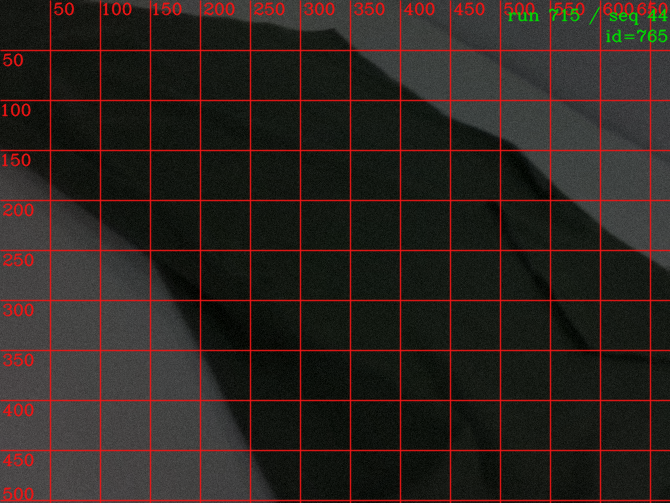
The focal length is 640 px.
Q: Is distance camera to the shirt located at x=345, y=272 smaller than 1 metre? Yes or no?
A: Yes.
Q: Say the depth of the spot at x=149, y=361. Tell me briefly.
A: 0.283 metres from the camera.
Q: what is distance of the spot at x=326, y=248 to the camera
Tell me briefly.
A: Roughly 0.412 metres.
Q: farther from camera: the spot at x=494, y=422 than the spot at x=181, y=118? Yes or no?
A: No.
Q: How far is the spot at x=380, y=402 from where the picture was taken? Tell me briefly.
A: Close to 0.319 metres.
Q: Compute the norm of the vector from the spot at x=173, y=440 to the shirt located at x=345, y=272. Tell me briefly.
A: Roughly 0.173 metres.
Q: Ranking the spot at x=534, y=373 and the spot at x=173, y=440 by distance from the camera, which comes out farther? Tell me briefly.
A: Probably the spot at x=534, y=373.
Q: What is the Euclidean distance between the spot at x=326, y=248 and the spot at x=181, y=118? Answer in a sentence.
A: They're about 0.171 metres apart.
